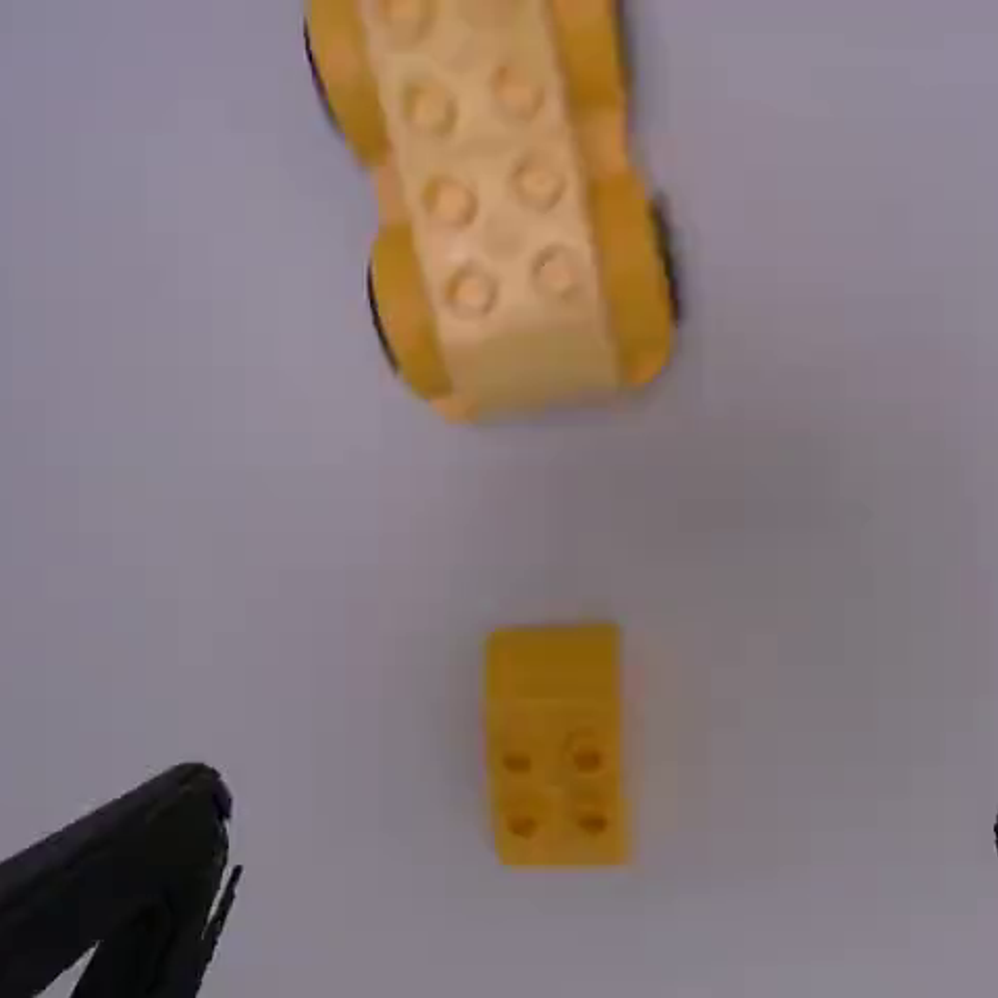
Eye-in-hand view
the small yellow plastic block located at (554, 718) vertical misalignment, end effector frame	4.0cm down.
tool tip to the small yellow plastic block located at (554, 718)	7.6cm.
